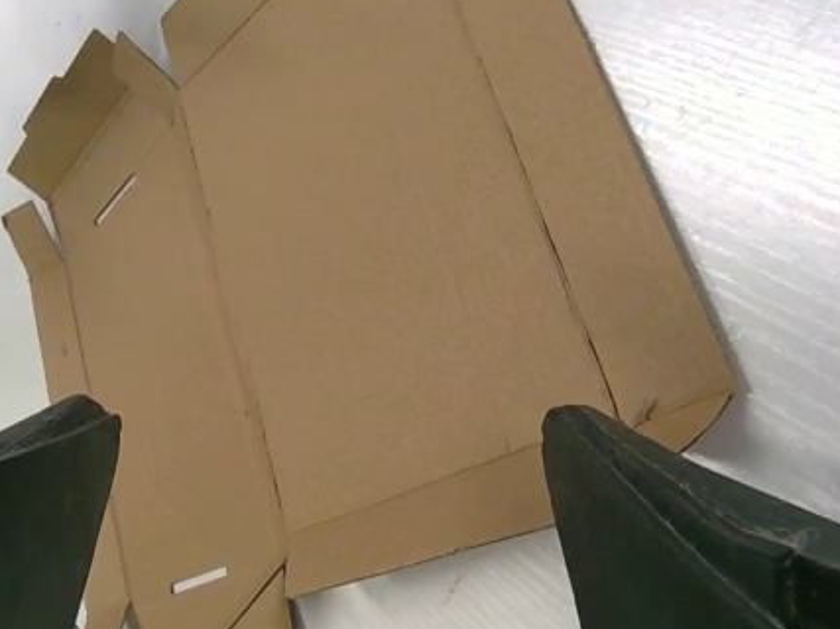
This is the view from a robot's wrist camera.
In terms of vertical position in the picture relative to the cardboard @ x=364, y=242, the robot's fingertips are further down.
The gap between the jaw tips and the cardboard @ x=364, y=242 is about 5.0 in.
